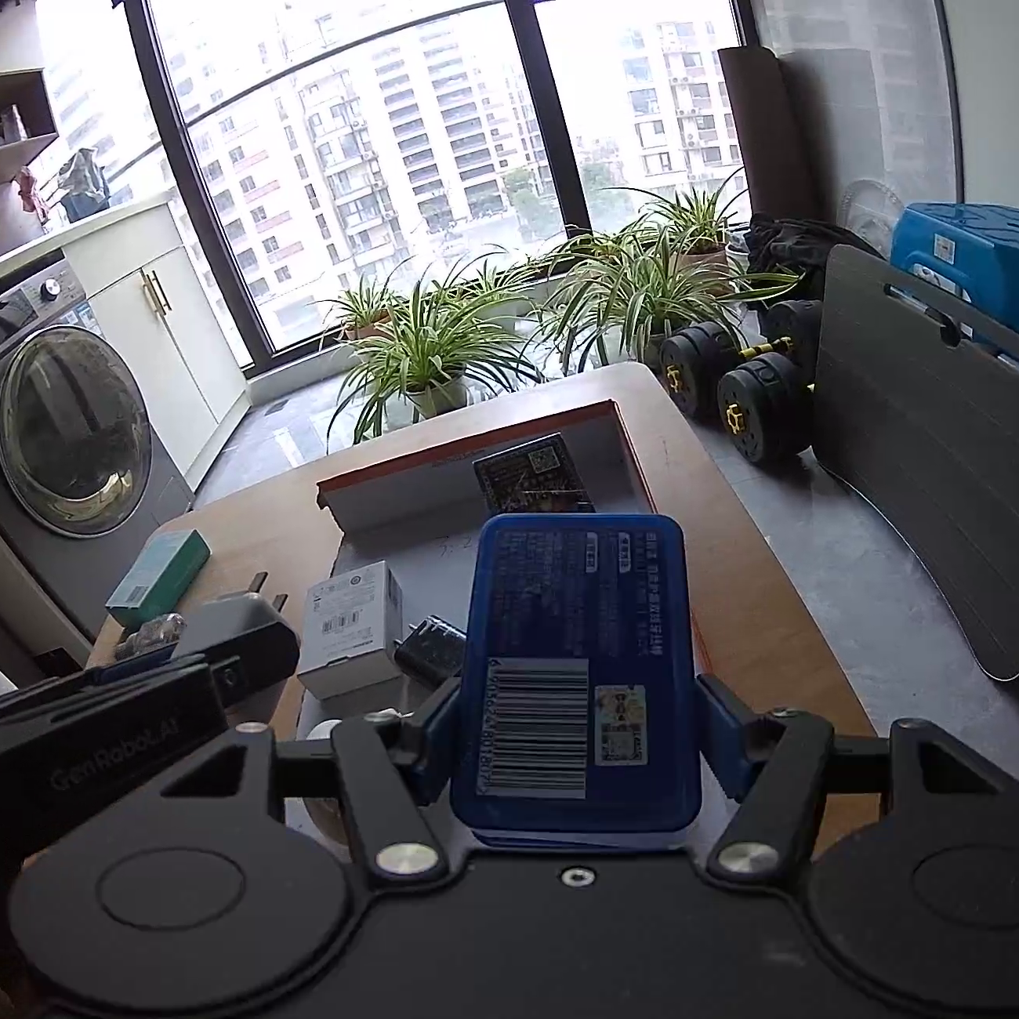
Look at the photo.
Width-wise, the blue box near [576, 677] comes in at 50mm.
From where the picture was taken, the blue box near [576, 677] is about 124mm away.
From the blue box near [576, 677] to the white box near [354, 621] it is 230mm.
